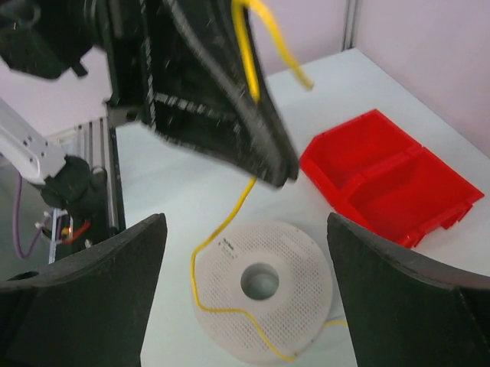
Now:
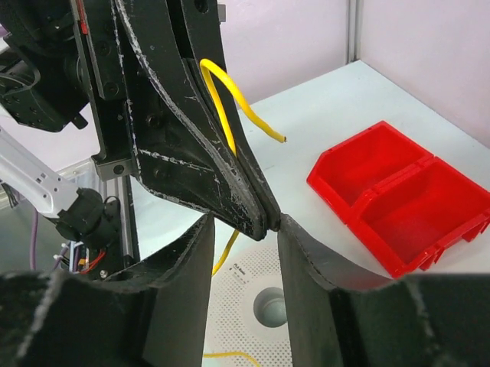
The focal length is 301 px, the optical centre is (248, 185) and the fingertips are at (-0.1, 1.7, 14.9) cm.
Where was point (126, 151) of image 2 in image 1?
[139, 97]
